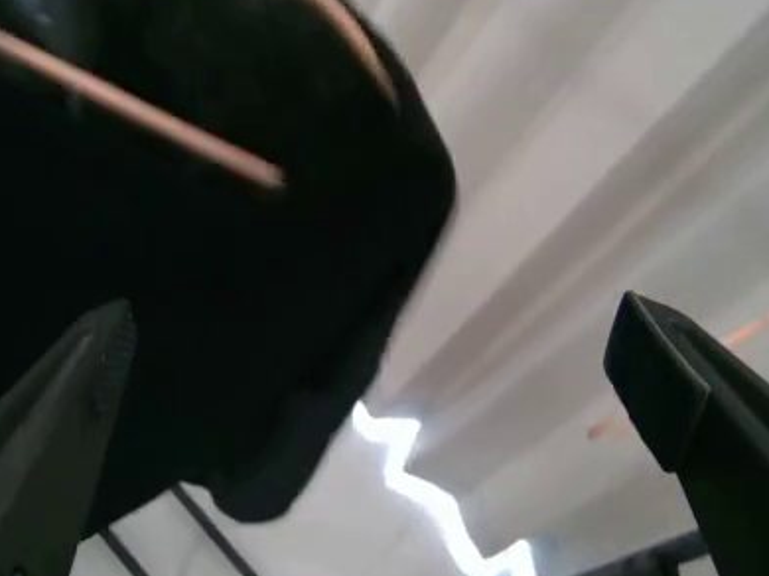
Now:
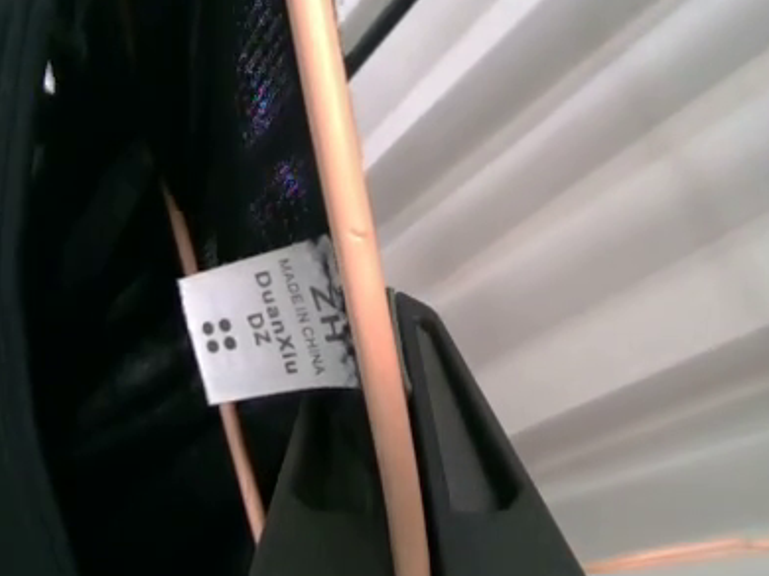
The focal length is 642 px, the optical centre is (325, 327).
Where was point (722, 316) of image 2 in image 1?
[613, 134]
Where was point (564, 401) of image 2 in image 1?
[496, 277]
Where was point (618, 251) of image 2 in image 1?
[491, 110]
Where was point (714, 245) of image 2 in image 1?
[580, 67]
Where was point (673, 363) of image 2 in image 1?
[584, 199]
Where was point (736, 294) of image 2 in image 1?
[618, 107]
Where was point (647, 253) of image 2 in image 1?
[520, 101]
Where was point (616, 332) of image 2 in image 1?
[519, 190]
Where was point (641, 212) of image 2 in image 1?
[499, 62]
